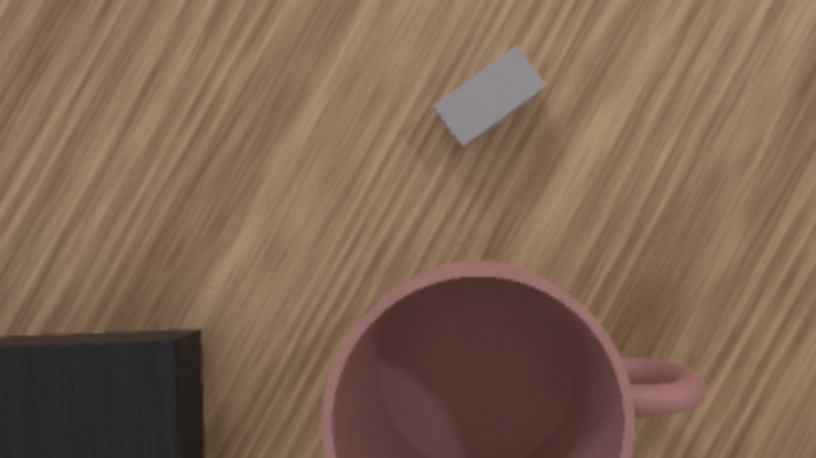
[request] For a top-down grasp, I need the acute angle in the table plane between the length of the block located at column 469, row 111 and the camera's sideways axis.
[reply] around 36 degrees
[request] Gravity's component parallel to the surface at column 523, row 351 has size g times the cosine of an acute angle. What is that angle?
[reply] around 90 degrees
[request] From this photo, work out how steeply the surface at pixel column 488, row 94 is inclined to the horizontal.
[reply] around 0 degrees
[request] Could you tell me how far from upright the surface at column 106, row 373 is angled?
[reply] around 90 degrees
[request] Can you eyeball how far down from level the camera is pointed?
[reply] around 85 degrees
